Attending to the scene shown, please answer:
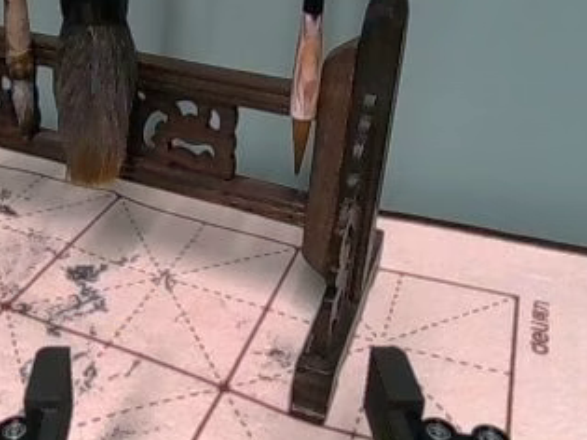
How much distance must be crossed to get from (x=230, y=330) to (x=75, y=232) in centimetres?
10.1

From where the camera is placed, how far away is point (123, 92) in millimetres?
268

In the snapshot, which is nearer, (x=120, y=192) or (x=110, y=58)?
(x=110, y=58)

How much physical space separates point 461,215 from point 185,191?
0.16 metres

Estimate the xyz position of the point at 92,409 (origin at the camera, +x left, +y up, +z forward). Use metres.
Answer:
(0.074, -0.069, 0.270)

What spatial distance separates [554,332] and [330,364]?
4.22 inches

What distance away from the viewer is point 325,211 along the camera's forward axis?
0.916ft

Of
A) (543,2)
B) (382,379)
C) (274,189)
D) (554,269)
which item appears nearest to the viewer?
(382,379)

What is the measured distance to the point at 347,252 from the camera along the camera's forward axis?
274mm

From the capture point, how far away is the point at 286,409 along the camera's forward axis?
281 mm

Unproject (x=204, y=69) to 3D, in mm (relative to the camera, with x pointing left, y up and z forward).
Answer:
(34, 58, 278)

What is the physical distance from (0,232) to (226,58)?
5.83 inches

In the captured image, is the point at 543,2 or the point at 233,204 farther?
the point at 543,2

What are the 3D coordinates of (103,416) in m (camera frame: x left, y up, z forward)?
(0.069, -0.071, 0.268)

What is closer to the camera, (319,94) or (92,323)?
(319,94)

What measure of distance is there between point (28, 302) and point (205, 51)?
0.16 meters

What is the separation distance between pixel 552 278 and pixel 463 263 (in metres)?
0.04

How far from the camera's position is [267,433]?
10.65 inches

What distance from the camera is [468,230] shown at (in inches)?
15.17

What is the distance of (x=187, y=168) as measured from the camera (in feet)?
0.99

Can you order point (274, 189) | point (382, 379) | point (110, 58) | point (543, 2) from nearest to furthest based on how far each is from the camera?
point (382, 379) → point (110, 58) → point (274, 189) → point (543, 2)

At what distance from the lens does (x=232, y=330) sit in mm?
312

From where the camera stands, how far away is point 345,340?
286 millimetres
